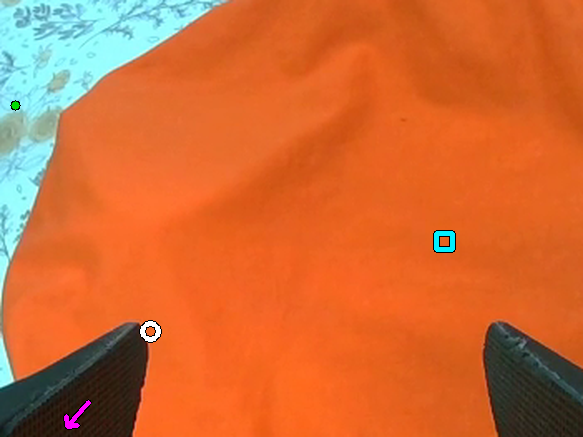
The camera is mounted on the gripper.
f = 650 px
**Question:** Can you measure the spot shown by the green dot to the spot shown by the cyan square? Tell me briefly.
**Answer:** Approximately 0.358 m.

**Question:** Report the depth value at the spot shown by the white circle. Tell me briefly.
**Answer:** 0.313 m, roughly.

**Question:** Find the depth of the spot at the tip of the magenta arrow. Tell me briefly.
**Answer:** Roughly 0.103 m from the viewpoint.

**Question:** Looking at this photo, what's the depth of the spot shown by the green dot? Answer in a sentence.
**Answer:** It's roughly 0.501 m from the lens.

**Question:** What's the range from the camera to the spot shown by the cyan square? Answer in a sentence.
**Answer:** The spot shown by the cyan square sits about 0.292 m away.

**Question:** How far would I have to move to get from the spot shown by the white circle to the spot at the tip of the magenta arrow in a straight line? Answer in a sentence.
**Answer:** It comes to 0.213 m.

